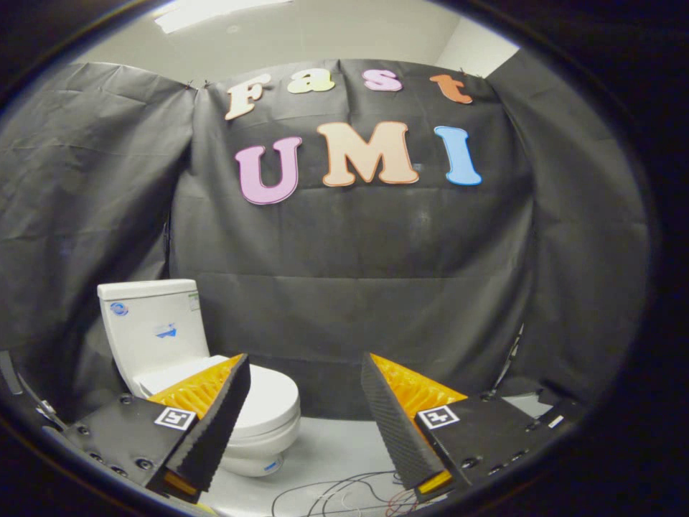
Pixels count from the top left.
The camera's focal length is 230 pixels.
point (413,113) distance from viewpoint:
757 mm.
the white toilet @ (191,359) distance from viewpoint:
590 mm.
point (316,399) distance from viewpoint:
794 mm.
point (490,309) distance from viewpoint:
723 mm.
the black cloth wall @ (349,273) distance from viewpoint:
809 mm.
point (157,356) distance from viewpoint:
459 mm.
